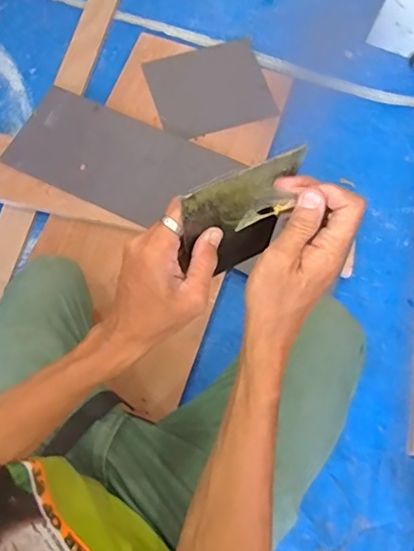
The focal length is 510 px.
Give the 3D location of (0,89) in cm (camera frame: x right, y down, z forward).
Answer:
(-43.1, -39.1, 103.0)

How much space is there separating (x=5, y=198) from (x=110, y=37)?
1.460ft

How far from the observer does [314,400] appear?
591 mm

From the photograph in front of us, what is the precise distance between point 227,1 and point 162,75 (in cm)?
27.8

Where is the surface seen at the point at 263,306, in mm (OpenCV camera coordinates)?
(42, 23, 398)

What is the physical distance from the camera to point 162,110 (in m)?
1.026

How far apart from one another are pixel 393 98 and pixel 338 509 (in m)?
0.810

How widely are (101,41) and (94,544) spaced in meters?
0.996

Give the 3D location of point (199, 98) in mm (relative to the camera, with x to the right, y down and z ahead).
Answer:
(-17, -363, 1045)

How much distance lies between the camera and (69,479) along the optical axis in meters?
0.454

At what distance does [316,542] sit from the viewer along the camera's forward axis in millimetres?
825

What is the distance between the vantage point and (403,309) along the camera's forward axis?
949 mm

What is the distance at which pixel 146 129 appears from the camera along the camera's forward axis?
1.003 meters

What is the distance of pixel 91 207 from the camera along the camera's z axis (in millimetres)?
944

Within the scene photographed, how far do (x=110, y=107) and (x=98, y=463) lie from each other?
0.724 m

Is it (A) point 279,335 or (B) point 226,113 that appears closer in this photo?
(A) point 279,335

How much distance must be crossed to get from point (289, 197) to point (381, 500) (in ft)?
2.050

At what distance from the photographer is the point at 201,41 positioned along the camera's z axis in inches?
43.62

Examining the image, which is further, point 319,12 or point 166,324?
point 319,12

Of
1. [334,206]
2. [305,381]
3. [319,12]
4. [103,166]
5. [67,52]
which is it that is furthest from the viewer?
[319,12]

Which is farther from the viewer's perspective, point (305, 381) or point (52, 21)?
point (52, 21)

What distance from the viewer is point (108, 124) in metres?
0.984

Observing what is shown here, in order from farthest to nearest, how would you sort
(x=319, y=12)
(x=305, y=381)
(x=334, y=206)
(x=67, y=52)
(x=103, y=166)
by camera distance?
(x=319, y=12) > (x=67, y=52) > (x=103, y=166) > (x=305, y=381) > (x=334, y=206)
